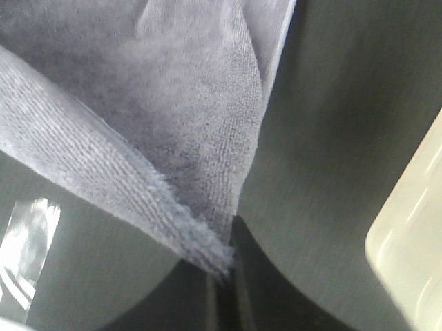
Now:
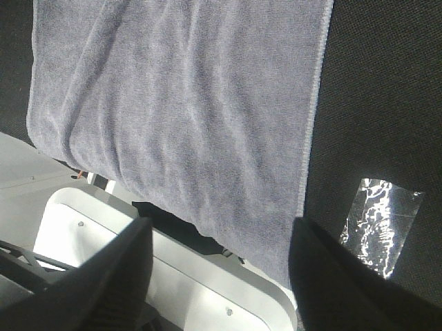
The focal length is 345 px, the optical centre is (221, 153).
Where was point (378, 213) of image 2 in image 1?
out of view
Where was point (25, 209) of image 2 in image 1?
out of view
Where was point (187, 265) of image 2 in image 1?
out of view
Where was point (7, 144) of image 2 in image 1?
out of view
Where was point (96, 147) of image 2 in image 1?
out of view
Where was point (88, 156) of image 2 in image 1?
out of view
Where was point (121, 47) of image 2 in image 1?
out of view
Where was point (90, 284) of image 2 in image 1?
on the gripper
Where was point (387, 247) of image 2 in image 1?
out of view
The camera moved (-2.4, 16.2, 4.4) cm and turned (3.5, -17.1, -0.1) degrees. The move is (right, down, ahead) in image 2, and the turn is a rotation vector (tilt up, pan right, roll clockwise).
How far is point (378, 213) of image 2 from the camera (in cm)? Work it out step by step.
Same point in image 1: out of view, so can't triangulate
Depth by eye ≈ 27.1 cm
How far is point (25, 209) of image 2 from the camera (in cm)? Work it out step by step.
Same point in image 1: out of view, so can't triangulate
Depth by eye ≈ 93.6 cm
